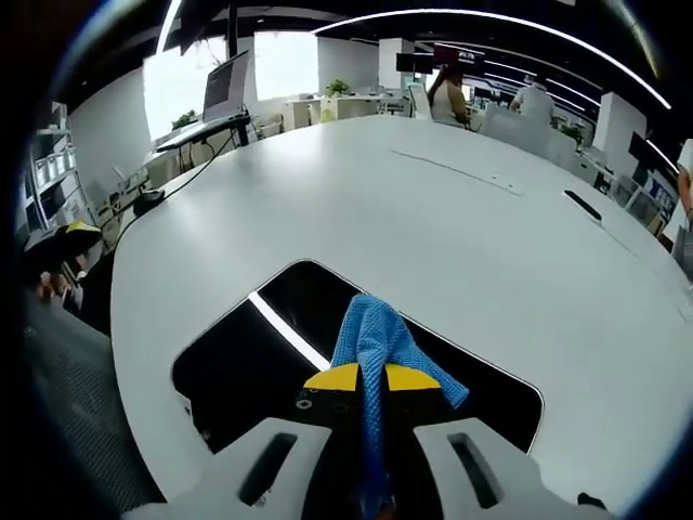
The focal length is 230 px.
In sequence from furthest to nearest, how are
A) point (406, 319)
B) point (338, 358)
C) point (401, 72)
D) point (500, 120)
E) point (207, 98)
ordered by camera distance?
point (401, 72)
point (500, 120)
point (207, 98)
point (406, 319)
point (338, 358)

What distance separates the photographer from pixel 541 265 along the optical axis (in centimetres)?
19.4

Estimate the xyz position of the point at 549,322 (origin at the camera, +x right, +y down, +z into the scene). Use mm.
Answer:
(168, 53, 143)

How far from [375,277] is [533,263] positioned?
17.8 cm

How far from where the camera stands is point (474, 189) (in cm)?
32.3

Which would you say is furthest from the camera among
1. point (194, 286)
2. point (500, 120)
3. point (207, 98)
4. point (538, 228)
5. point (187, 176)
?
point (500, 120)

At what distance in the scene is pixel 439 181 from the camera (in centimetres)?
33.6

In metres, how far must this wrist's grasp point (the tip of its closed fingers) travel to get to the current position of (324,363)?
0.033

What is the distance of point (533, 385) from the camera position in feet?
0.351

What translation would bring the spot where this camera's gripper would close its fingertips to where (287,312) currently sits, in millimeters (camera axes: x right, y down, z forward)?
(-63, -19, 31)

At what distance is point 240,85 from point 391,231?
2.529ft

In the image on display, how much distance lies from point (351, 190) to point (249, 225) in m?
0.146

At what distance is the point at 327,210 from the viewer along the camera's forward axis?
26.7cm

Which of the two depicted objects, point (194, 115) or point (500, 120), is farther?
point (194, 115)

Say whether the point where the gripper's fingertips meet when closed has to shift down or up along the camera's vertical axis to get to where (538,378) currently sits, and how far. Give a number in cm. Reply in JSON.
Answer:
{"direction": "down", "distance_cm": 2.9}

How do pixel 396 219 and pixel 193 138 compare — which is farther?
pixel 193 138

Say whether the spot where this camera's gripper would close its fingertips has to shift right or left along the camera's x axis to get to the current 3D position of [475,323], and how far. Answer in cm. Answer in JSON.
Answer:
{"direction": "right", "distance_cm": 7.7}

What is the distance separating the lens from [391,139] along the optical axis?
1.803ft

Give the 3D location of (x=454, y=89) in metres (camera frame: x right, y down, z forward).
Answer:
(0.873, -1.572, 1.493)

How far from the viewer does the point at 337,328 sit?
0.149m

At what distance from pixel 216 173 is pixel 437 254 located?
1.629ft

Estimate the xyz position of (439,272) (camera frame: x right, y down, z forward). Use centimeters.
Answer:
(7.1, 0.9, 19.1)

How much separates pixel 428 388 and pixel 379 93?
16.569 feet

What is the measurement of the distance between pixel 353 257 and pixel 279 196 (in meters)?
0.168

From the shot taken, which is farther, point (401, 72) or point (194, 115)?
point (401, 72)

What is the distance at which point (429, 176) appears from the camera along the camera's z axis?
35.3cm

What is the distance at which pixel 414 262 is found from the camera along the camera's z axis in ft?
0.655
